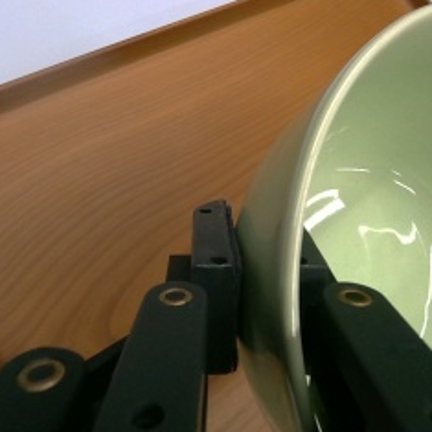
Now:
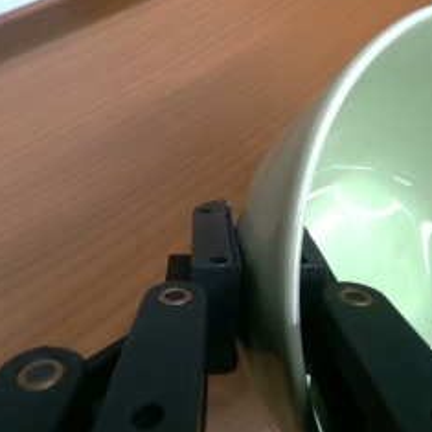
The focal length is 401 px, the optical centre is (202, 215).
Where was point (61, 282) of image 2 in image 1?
[168, 182]
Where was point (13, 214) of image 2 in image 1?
[142, 141]
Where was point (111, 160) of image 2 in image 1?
[194, 118]
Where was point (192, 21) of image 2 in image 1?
[239, 42]
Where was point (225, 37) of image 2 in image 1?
[260, 53]
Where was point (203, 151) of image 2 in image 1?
[248, 117]
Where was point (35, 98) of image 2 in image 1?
[152, 80]
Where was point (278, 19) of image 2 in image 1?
[293, 43]
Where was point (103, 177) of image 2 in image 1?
[190, 126]
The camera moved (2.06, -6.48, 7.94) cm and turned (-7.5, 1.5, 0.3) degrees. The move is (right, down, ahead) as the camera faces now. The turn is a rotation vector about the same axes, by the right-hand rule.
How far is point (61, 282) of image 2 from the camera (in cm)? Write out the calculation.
Same point in image 1: (168, 182)
Lens distortion: small
Without the rotation = (168, 182) rotated by (7.5, -1.5, -0.3) degrees = (156, 128)
Shift in y = 128 − 282 = -154 px
Pixels from centre = 128 − 215 = -87 px
Depth = (focal length × move down − pixels from centre × move ahead) ÷ shift = (401 × (-6.48) − (-87) × 7.94) ÷ (-154) = (-2598.48 − (-690.78)) ÷ (-154) = -1907.7 ÷ (-154) = 12.4 cm
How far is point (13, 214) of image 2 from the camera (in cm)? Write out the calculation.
Same point in image 1: (142, 141)
Lens distortion: small
Without the rotation = (142, 141) rotated by (7.5, -1.5, -0.3) degrees = (128, 85)
Shift in y = 85 − 214 = -129 px
Pixels from centre = 85 − 215 = -130 px
Depth = (focal length × move down − pixels from centre × move ahead) ÷ shift = (401 × (-6.48) − (-130) × 7.94) ÷ (-129) = (-2598.48 − (-1032.2)) ÷ (-129) = -1566.28 ÷ (-129) = 12.1 cm
